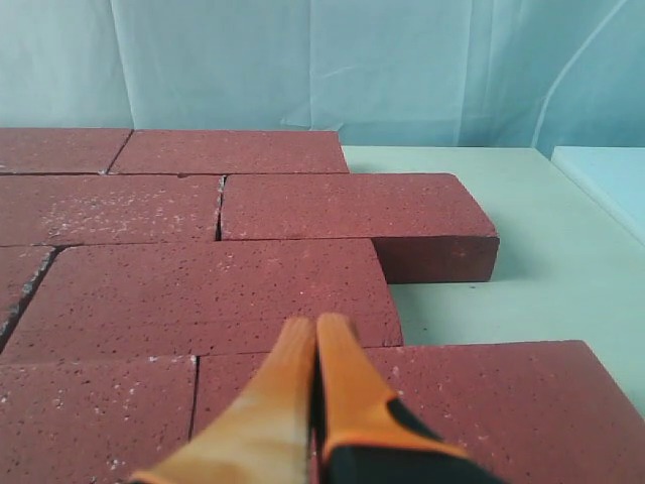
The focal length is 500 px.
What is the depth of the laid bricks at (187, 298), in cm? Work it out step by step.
Actual span ≈ 23.7 cm
Endpoints: (29, 305), (388, 291)
Span in the image = √((388 − 29)² + (305 − 291)²) = 359 px
Distance = focal length × actual span ÷ span in the image = 500 × 23.7 ÷ 359 = 33.0 cm
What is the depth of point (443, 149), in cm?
70.2
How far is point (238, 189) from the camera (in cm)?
46.6
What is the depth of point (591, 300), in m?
0.433
